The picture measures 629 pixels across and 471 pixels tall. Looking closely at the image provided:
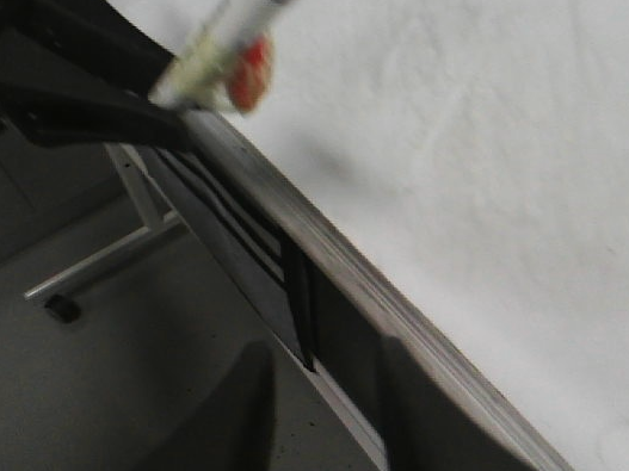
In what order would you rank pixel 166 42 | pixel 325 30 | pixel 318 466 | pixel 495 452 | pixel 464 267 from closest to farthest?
pixel 495 452
pixel 464 267
pixel 325 30
pixel 166 42
pixel 318 466

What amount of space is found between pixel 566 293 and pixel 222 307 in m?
1.188

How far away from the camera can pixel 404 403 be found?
0.089 metres

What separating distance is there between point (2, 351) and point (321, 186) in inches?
51.25

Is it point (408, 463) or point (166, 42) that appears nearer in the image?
point (408, 463)

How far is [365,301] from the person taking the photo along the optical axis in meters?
0.261

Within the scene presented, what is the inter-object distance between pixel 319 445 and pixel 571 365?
3.319 feet

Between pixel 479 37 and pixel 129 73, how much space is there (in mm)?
137

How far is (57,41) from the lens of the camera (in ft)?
0.734

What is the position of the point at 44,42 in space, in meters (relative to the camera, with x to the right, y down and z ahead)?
(-0.104, -0.075, 0.227)

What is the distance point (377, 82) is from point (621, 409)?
16.1 cm

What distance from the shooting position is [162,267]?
1419mm

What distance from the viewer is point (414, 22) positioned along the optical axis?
25.0cm

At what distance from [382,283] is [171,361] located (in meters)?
1.112

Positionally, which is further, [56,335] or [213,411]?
[56,335]

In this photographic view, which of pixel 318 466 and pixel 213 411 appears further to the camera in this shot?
pixel 318 466

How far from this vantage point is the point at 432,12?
24.4 cm

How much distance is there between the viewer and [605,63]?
0.202m

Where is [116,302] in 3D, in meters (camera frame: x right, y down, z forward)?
(-0.461, 0.155, 1.379)

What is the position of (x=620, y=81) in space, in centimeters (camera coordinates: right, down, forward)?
(10.5, -5.3, 19.9)

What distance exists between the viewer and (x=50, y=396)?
1.271m

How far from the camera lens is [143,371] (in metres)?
1.281

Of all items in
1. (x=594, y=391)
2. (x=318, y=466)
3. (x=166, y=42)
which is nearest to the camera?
(x=594, y=391)
